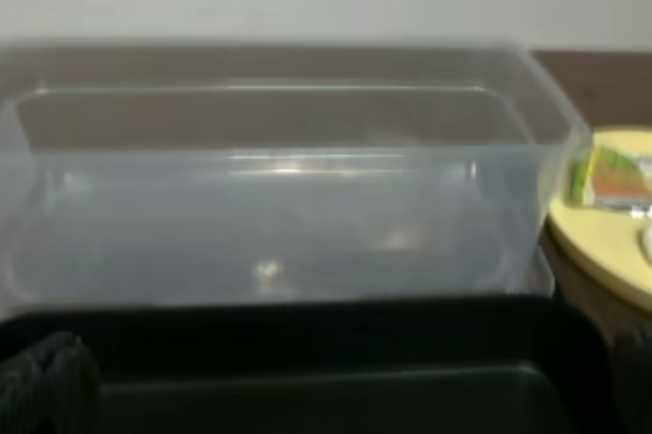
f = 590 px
Would a person facing the camera need to reach to their left to get the yellow plate at column 598, row 235?
1: no
2: yes
2: yes
If the photo were mistakenly rotated 180 degrees and then flipped left-to-right, which side of centre would the yellow plate at column 598, row 235 be on, left or right?
1: right
2: left
1: right
